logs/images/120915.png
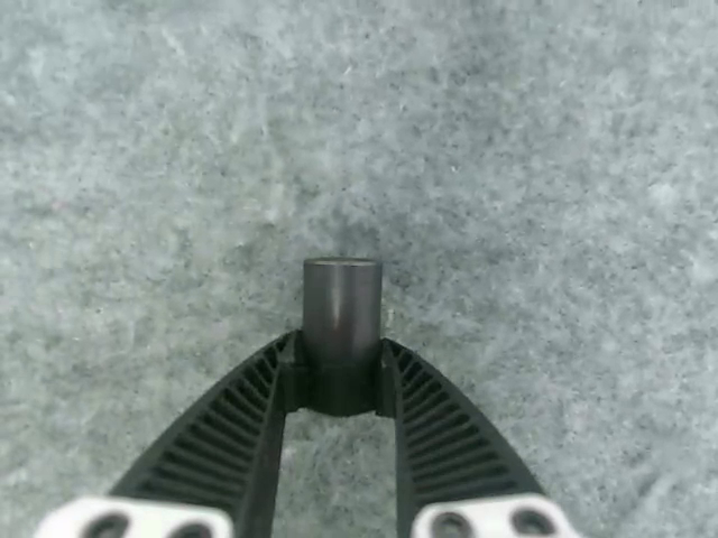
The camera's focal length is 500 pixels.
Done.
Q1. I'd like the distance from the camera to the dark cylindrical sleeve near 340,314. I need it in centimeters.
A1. It's 12.0 centimeters away.

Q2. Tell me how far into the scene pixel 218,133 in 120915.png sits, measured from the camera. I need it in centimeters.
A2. The depth is 14.2 centimeters.

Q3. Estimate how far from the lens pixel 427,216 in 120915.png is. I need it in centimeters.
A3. Approximately 14.4 centimeters.

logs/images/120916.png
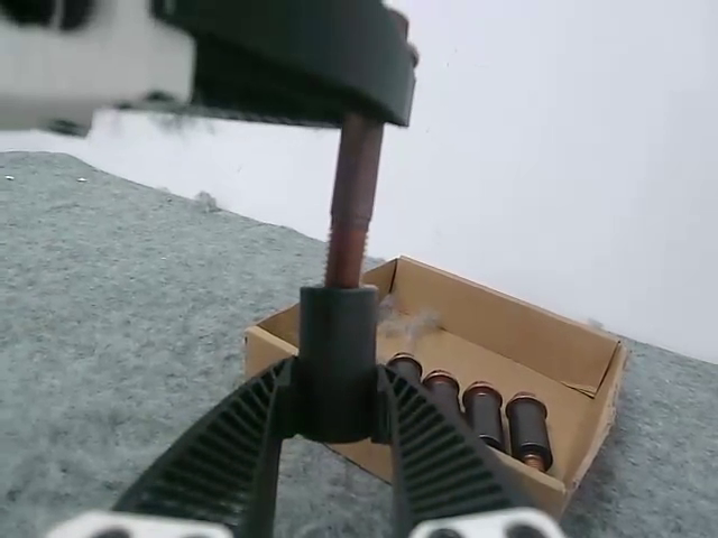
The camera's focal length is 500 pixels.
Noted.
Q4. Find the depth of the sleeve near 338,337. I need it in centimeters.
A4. The sleeve near 338,337 sits about 11.8 centimeters away.

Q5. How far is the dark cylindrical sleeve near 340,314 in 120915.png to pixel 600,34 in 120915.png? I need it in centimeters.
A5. My estimate is 11.7 centimeters.

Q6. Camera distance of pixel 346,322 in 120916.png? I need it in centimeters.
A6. The depth is 11.9 centimeters.

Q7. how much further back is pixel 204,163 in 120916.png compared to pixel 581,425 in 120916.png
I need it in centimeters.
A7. 29.6 centimeters farther.

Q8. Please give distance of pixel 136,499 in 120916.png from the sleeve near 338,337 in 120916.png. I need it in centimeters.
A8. Around 5.3 centimeters.

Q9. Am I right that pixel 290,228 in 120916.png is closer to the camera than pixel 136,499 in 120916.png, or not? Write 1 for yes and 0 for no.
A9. 0

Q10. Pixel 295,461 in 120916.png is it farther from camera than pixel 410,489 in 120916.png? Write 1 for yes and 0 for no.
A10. 1

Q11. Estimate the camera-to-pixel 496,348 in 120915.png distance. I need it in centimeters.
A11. It's 14.1 centimeters away.

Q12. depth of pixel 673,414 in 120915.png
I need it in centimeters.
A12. The camera is 14.2 centimeters from pixel 673,414 in 120915.png.

